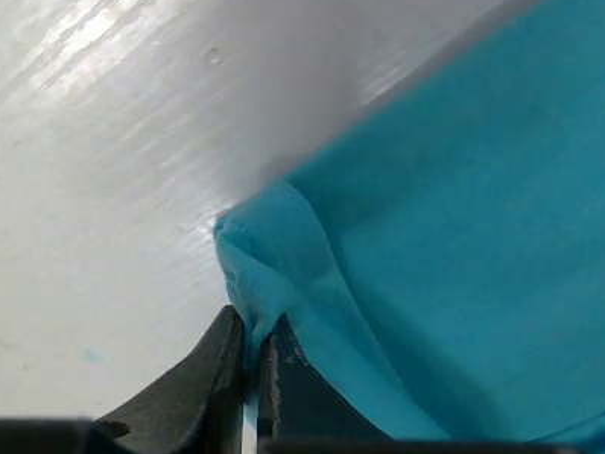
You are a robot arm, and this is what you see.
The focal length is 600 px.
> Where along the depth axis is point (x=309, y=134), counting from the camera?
149 millimeters.
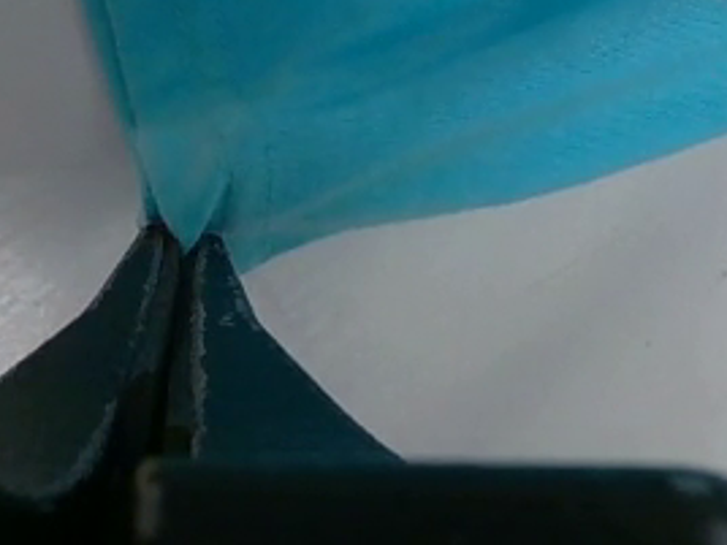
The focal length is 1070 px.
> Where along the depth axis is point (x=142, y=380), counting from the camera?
92 millimeters.
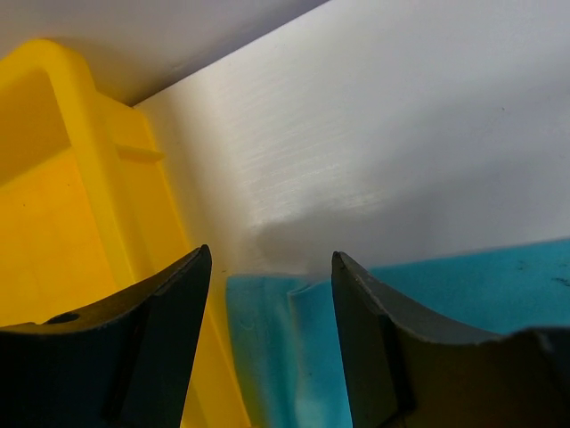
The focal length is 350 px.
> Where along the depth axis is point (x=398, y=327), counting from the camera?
70 millimeters.
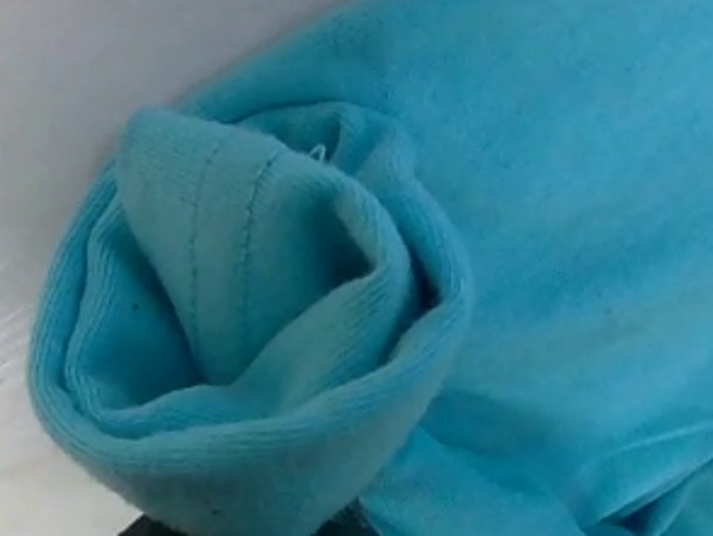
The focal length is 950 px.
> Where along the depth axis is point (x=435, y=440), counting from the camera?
161 millimeters.
